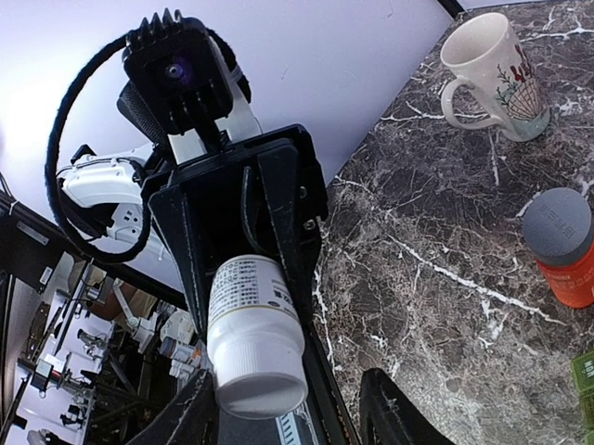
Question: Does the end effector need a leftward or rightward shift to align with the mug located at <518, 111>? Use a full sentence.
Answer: Relative to the gripper, the mug located at <518, 111> is on the right.

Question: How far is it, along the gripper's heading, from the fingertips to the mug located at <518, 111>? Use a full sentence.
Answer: The mug located at <518, 111> lies ahead of the gripper tips, along the gripper axis, by 23.8 cm.

